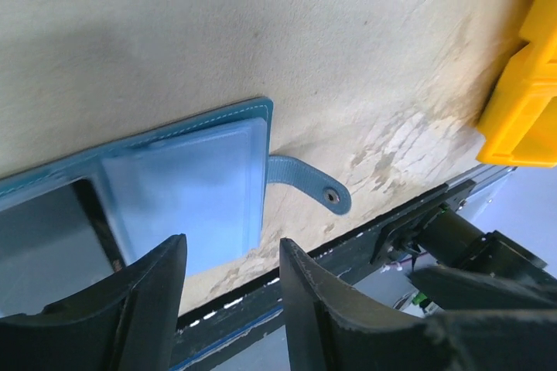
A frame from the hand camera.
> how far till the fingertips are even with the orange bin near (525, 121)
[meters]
The forward distance from the fingertips along the gripper's axis to the orange bin near (525, 121) is 0.158 meters.
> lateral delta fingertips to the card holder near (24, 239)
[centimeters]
The sideways correction needed to align the end effector with the card holder near (24, 239) is 8.0 centimeters left.
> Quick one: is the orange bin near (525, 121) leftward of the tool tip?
No.
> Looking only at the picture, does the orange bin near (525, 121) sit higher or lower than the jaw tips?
In the picture, the orange bin near (525, 121) appears higher than the jaw tips.
